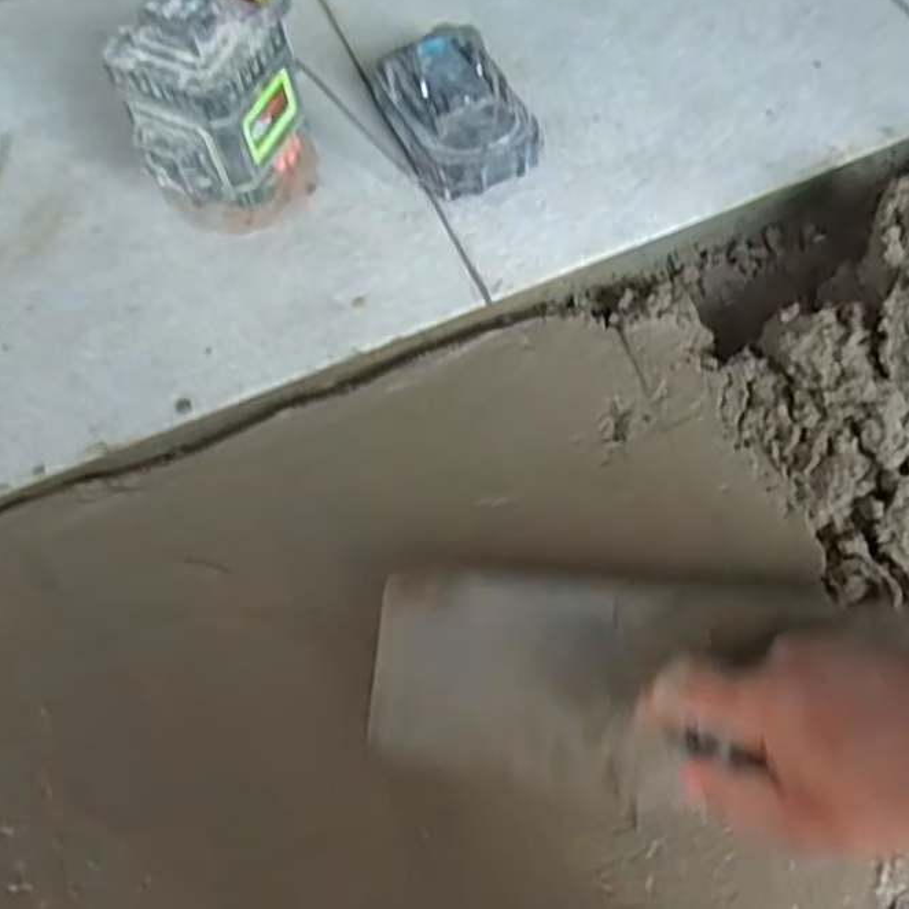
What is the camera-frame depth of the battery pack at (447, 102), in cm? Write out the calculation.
Opposite edges: (418, 36), (500, 184)
Real size parallel to the image plane ≈ 11.2 cm
Apparent size = √((500 − 418)² + (184 − 36)²) = 169 px
Focal length ≈ 900 px
Depth = focal length × real size ÷ apparent size = 900 × 11.2 ÷ 169 = 59.6 cm
